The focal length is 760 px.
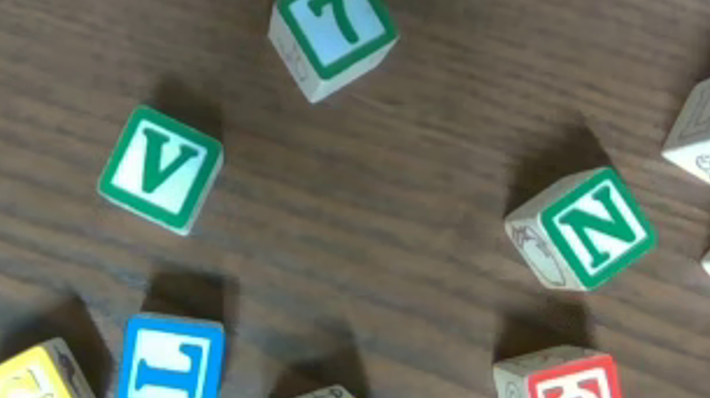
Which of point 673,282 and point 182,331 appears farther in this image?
point 673,282

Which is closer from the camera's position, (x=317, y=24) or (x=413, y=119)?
(x=317, y=24)

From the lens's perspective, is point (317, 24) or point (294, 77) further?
point (294, 77)

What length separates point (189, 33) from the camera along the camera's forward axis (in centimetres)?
26.5

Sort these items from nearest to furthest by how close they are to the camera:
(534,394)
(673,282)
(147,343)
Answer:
(147,343) < (534,394) < (673,282)

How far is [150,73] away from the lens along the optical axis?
261mm

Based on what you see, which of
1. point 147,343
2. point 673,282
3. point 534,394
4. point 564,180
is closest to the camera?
point 147,343

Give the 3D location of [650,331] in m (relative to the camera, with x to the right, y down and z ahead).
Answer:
(0.104, 0.048, 0.283)

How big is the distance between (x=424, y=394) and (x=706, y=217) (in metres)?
0.12

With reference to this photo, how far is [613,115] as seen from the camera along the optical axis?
11.37 inches

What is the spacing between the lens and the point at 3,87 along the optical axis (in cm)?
25.1

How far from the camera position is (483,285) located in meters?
0.27

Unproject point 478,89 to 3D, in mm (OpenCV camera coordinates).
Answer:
(42, -38, 281)

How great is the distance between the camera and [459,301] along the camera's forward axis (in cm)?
27.2

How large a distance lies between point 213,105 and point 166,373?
0.10 m

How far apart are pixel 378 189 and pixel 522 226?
0.164ft

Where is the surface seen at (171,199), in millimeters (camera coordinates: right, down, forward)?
(-57, 0, 228)

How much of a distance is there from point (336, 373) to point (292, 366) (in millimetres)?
16

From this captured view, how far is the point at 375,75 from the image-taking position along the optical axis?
10.82 inches

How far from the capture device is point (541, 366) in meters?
0.25

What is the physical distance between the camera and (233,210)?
0.857ft

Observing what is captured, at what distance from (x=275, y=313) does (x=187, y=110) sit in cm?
7.7
